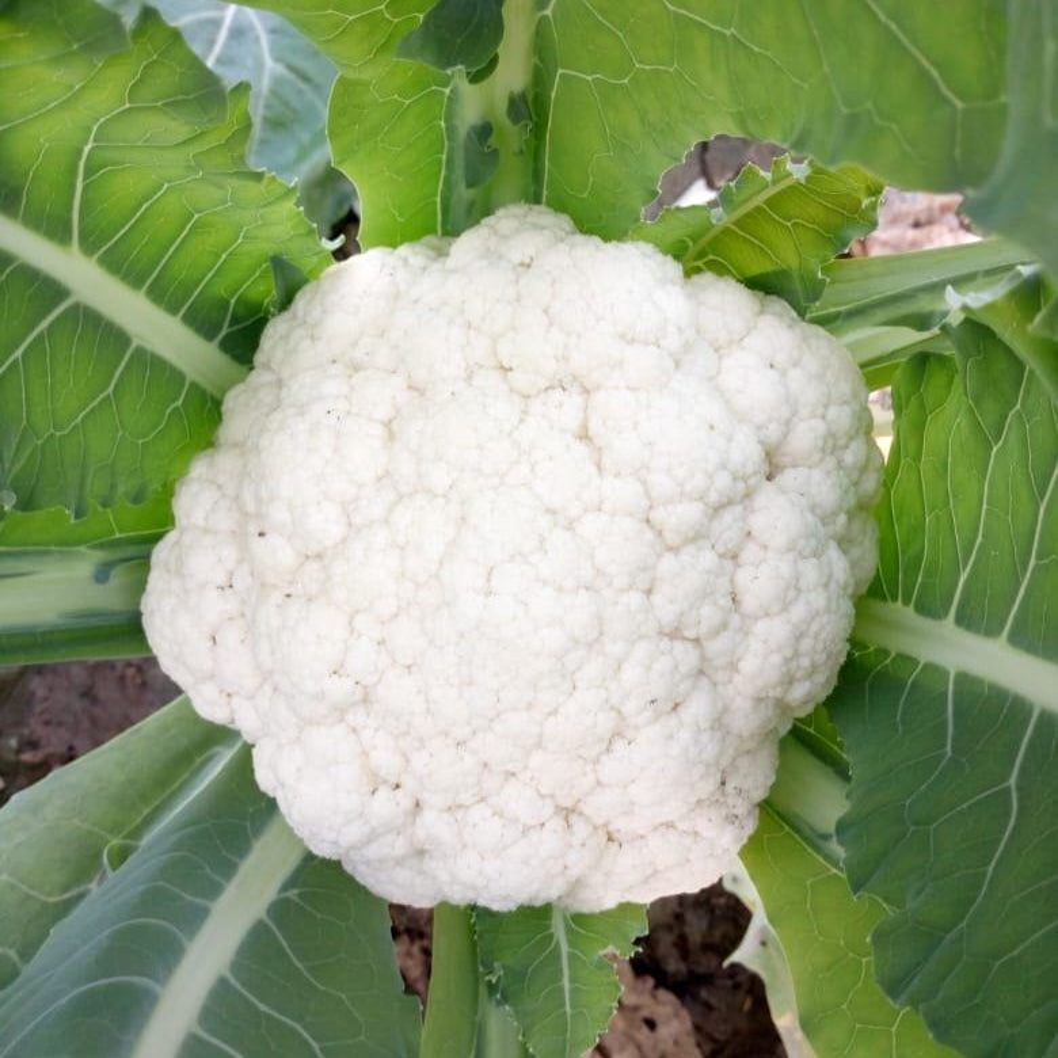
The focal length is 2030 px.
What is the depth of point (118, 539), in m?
0.534
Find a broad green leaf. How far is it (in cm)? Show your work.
Location: (772, 228)
Edge pixels: (631, 236), (875, 206)
Apparent span = √((875 − 631)² + (236 − 206)²) = 246 px
True span ≈ 6.0 cm
Distance = focal length × true span ÷ apparent span = 2030 × 6.0 ÷ 246 = 49.5 cm
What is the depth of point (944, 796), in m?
0.445
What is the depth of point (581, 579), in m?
0.453
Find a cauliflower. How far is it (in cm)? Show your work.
Location: (524, 564)
Edge pixels: (252, 743), (844, 353)
Apparent span = √((844 − 252)² + (743 − 353)²) = 709 px
True span ≈ 16.4 cm
Distance = focal length × true span ÷ apparent span = 2030 × 16.4 ÷ 709 = 47.0 cm
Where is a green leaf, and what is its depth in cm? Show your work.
Location: (821, 952)
Edge pixels: (761, 809), (878, 1055)
Apparent span = √((878 − 761)² + (1055 − 809)²) = 272 px
True span ≈ 7.3 cm
Distance = focal length × true span ÷ apparent span = 2030 × 7.3 ÷ 272 = 54.5 cm
